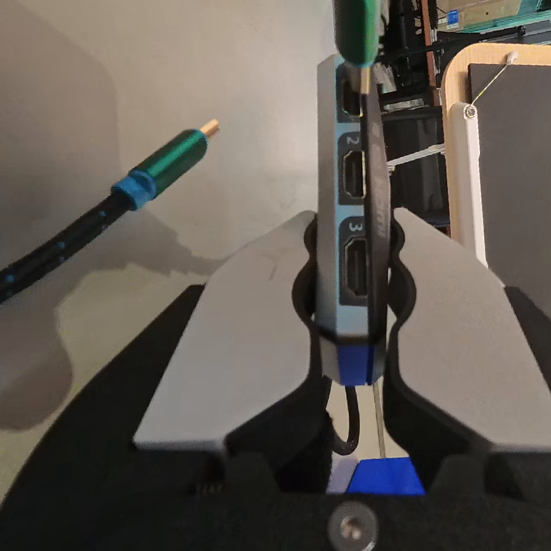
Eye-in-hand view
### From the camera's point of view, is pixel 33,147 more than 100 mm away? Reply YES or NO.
YES

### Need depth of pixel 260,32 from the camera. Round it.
27 cm

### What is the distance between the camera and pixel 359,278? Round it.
10 cm

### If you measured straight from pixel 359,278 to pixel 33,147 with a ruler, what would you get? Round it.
11 cm

